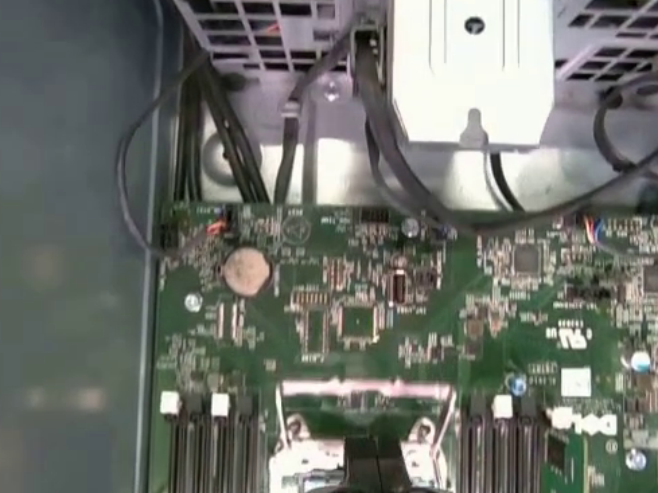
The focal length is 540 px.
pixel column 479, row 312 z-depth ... 23 cm
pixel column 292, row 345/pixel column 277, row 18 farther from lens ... pixel column 292, row 345
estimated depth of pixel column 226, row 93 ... 26 cm
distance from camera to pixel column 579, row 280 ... 23 cm
